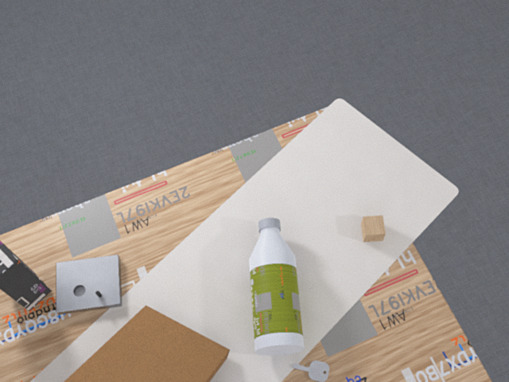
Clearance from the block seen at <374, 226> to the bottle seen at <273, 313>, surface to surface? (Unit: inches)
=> 4.0 in
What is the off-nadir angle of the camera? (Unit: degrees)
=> 25°
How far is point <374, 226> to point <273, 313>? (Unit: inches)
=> 7.5 in
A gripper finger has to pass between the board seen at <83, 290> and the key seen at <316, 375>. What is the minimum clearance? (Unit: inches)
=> 9.5 in
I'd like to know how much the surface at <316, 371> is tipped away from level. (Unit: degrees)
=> 0°
